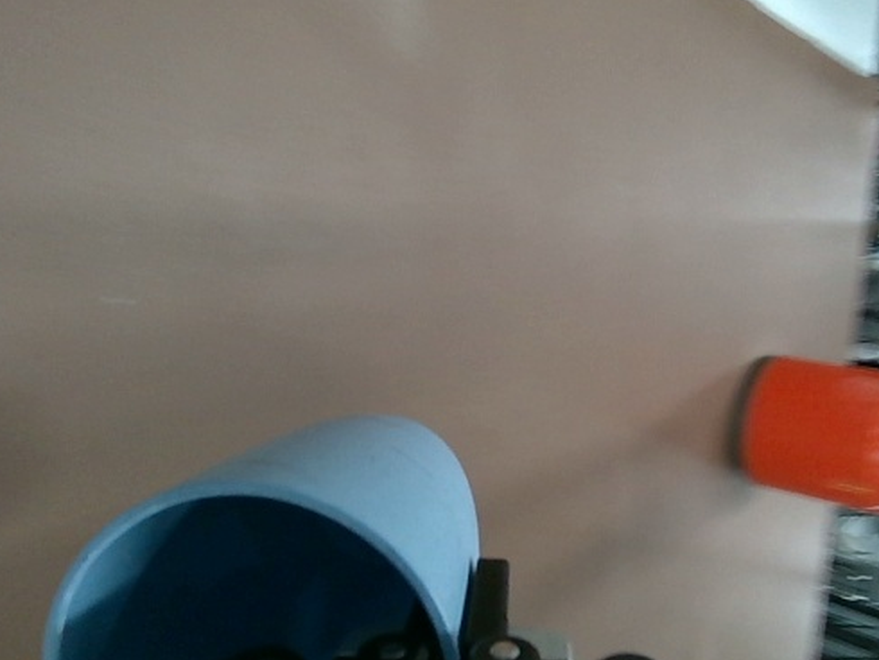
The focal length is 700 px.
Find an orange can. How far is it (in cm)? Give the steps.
Position in the image: (840, 434)
Edges: (823, 497), (851, 367)
Size in the image = sqrt((851 - 823)^2 + (497 - 367)^2) = 133 px
Actual size: about 16.4 cm
Distance = focal length * actual size / size in the image = 700 * 16.4 / 133 = 86.3 cm
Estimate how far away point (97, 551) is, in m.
0.120
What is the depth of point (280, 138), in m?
0.380
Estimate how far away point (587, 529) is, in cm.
67.4
